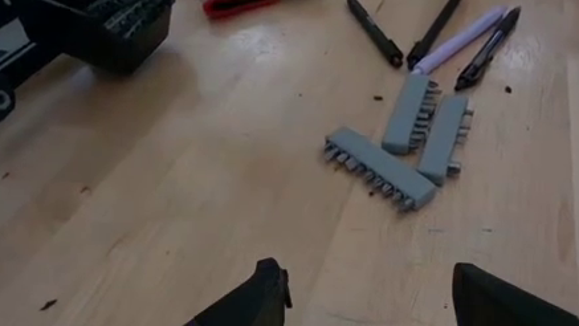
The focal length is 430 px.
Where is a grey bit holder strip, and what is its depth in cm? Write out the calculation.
Location: (391, 176)
Edges: (368, 183), (389, 154)
Size in pixels = √((389 - 368)² + (183 - 154)²) = 36 px
Real size ≈ 2.3 cm
Depth = focal length · real size / size in pixels = 430 · 2.3 / 36 = 27.5 cm
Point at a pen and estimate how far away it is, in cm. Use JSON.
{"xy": [473, 72], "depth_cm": 32.9}
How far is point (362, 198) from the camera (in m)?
0.266
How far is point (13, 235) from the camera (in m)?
0.273
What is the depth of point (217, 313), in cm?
7.6
